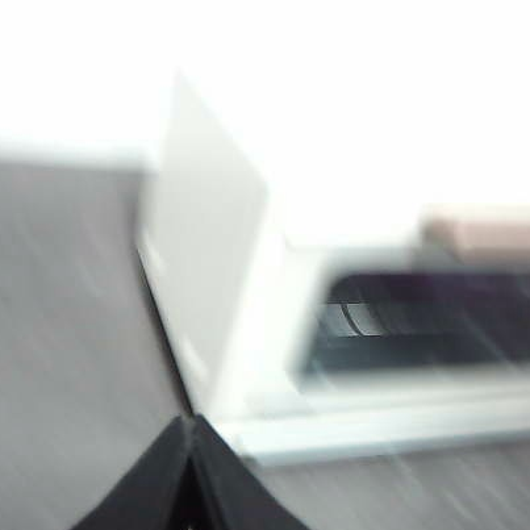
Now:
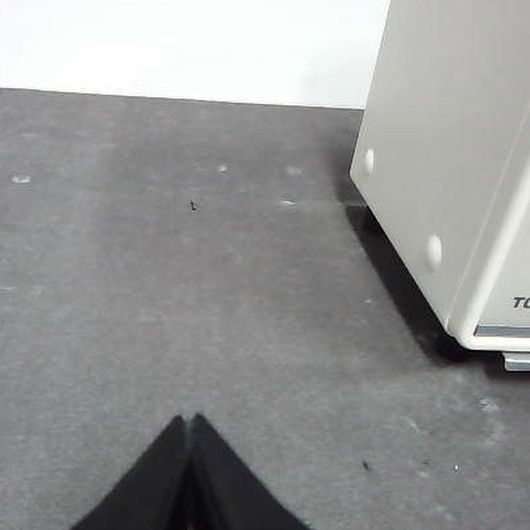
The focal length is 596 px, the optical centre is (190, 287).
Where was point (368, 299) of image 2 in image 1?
[148, 381]
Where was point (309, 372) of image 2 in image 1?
[90, 465]
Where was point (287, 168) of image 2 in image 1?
[90, 238]
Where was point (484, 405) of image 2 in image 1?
hidden
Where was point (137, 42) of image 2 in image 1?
out of view
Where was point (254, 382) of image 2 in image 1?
[40, 482]
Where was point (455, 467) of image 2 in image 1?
out of view
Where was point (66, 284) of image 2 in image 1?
out of view
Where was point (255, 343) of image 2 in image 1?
[45, 441]
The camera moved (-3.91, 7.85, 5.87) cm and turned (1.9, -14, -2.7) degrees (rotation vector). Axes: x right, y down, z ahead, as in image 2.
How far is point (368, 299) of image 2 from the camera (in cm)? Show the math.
In image 1: (148, 381)
Lens distortion: small
With the camera's turn undone = (148, 381) rotated by (-1.9, 14, 2.7) degrees = (290, 404)
Disparity in y = 404 - 299 = 105 px
Pixels from centre = 404 - 287 = 117 px
Depth = (focal length × move down - pixels from centre × move ahead) / disparity = (596 × 7.85 - 117 × 5.87) / 105 = (4678.6 - 686.79) / 105 = 3991.81 / 105 = 38.0 cm
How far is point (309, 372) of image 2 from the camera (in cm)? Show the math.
In image 1: (90, 465)
Lens distortion: small
With the camera's turn undone = (90, 465) rotated by (-1.9, 14, 2.7) degrees = (228, 483)
Disparity in y = 483 - 372 = 111 px
Pixels from centre = 483 - 287 = 196 px
Depth = (focal length × move down - pixels from centre × move ahead) / disparity = (596 × 7.85 - 196 × 5.87) / 111 = (4678.6 - 1150.52) / 111 = 3528.08 / 111 = 31.8 cm
